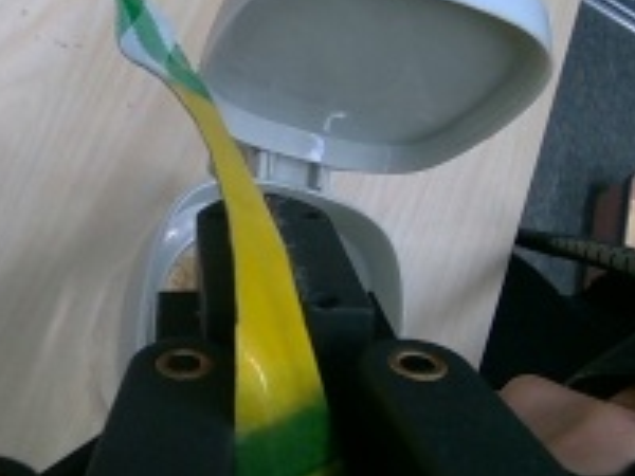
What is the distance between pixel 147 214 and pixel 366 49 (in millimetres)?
153

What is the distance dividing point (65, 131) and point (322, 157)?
0.135 metres

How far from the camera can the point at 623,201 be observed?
1194 millimetres

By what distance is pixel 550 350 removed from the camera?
465 mm

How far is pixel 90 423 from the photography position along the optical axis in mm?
257

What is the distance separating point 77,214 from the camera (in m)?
0.274

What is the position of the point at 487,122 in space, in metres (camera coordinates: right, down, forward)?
(0.041, -0.029, 0.181)

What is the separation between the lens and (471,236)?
0.348 metres

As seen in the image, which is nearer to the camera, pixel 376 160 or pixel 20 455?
pixel 376 160

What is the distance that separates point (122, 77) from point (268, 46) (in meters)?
0.156

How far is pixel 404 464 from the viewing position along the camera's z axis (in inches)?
2.52

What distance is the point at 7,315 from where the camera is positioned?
254 mm

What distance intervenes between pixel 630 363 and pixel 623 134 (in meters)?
1.171

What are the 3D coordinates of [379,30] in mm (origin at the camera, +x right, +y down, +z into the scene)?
(13, -46, 155)

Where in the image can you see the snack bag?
(249, 226)

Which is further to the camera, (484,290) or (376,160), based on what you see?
(484,290)

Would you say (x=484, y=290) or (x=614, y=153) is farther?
(x=614, y=153)

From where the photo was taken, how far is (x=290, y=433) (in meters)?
0.076
